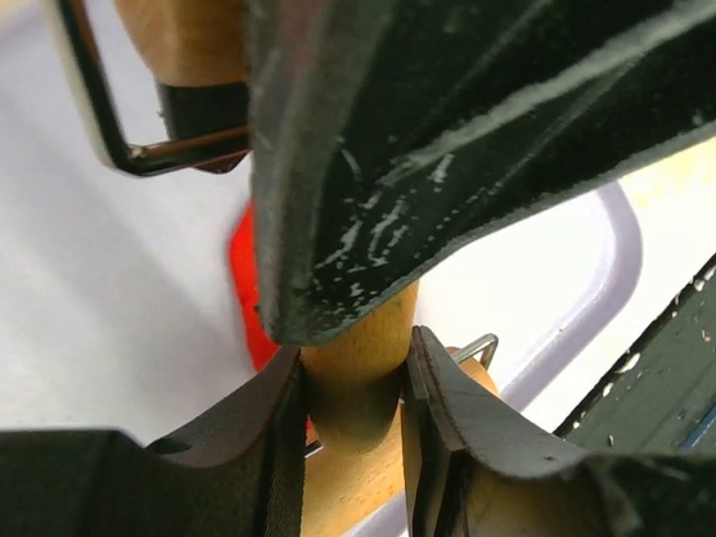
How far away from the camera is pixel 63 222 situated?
175 millimetres

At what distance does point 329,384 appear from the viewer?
0.390 feet

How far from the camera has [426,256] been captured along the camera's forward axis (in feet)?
0.256

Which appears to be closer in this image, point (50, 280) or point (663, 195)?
point (50, 280)

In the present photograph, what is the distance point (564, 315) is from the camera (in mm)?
253

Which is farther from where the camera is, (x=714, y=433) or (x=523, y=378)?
(x=714, y=433)

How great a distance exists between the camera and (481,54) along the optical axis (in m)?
0.048

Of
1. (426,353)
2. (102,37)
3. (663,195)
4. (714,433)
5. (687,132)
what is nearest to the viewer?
(687,132)

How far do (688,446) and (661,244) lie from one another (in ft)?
0.354

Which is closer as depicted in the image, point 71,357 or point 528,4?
point 528,4

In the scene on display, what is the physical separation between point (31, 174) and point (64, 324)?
0.158ft

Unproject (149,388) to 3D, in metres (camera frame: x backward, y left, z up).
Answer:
(-0.189, 0.071, -0.041)

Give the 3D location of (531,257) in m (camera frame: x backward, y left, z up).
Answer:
(-0.242, -0.076, 0.005)

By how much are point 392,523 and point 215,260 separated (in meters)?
0.129

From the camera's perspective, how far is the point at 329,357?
0.116m

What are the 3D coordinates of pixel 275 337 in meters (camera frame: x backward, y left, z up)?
(-0.079, 0.012, -0.010)

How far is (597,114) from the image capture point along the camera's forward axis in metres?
0.065

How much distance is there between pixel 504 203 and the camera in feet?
0.238

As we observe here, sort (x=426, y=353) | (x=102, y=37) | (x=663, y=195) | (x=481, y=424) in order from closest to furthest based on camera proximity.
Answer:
(x=481, y=424), (x=426, y=353), (x=102, y=37), (x=663, y=195)

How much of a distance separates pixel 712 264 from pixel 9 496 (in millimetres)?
327

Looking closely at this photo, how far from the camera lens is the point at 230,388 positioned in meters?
0.199

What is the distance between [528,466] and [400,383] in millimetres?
62
